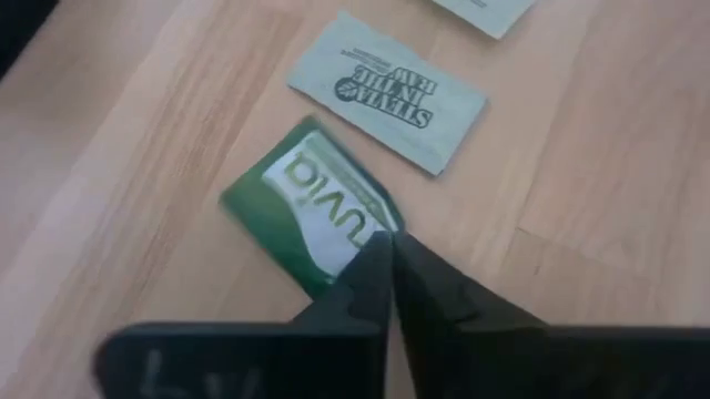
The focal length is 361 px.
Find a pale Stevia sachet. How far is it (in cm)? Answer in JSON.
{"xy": [387, 91], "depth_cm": 11.4}
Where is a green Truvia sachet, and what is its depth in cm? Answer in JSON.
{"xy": [310, 211], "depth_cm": 10.2}
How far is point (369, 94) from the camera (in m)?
0.11
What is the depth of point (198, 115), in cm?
11.6
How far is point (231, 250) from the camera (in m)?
0.11
